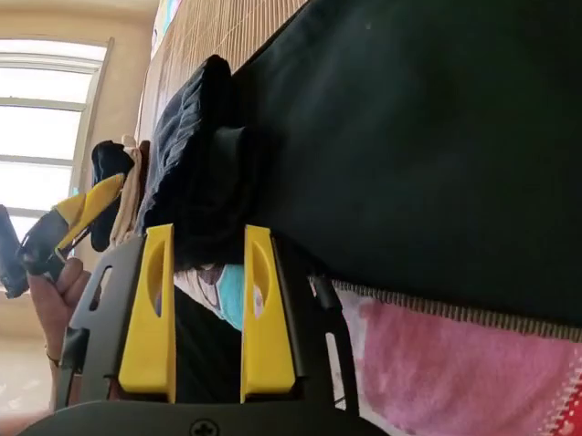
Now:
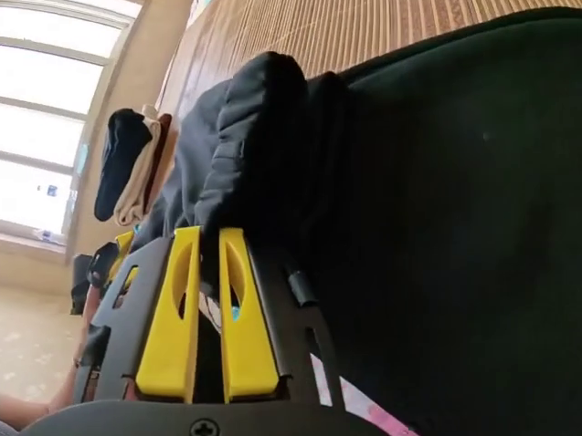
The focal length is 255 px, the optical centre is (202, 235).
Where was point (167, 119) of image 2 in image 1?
[146, 145]
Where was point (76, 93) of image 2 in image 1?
[59, 141]
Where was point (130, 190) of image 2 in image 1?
[122, 216]
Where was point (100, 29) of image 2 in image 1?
[73, 77]
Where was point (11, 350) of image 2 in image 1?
[32, 397]
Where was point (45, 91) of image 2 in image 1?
[29, 144]
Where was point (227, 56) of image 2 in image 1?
[184, 73]
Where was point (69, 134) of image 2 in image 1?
[59, 181]
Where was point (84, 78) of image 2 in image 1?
[65, 126]
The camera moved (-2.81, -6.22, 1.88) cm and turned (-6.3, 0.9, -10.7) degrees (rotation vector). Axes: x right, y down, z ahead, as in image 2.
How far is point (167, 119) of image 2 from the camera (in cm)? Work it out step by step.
Match in image 1: (146, 145)
Lens distortion: too large to triangulate
Estimated depth ≈ 89.3 cm
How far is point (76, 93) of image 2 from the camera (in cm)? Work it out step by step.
Match in image 1: (59, 141)
Lens distortion: too large to triangulate
Estimated depth ≈ 176.8 cm
